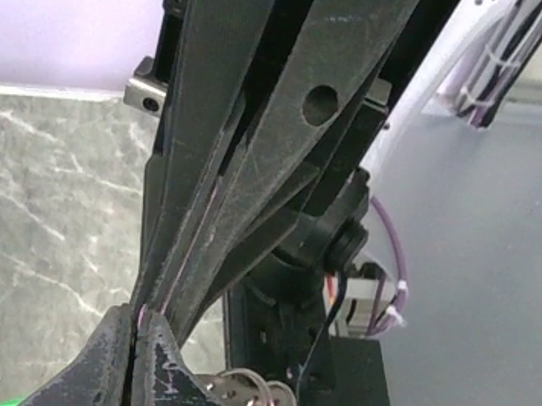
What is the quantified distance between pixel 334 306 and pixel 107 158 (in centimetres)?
26.3

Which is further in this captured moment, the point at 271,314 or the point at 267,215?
the point at 271,314

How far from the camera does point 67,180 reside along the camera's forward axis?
0.606 metres

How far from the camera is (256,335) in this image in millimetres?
526

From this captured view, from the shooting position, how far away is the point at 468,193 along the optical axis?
71.1cm

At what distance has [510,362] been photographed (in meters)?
0.579

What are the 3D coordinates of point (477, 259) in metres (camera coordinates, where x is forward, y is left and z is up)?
(0.652, -0.190, -0.054)

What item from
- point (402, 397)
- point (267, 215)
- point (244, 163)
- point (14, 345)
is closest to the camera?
point (244, 163)

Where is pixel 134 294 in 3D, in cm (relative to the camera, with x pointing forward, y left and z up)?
(16.1, 3.4, -2.3)

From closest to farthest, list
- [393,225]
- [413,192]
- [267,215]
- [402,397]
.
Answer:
1. [267,215]
2. [402,397]
3. [393,225]
4. [413,192]

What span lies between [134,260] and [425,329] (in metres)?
0.256

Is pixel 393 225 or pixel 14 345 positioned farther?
pixel 393 225

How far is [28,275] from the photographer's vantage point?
20.73 inches

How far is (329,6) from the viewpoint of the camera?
15.1cm

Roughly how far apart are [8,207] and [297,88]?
1.572ft

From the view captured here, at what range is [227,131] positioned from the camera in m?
0.160

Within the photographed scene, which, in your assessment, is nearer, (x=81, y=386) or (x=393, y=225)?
(x=81, y=386)

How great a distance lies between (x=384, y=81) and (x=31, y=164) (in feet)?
1.602

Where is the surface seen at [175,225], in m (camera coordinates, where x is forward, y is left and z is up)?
(0.161, 0.024, -0.006)

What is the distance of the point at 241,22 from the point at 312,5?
1.6cm

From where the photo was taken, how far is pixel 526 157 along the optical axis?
77.3 centimetres

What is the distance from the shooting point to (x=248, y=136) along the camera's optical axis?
0.161m

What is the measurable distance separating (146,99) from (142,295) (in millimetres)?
82
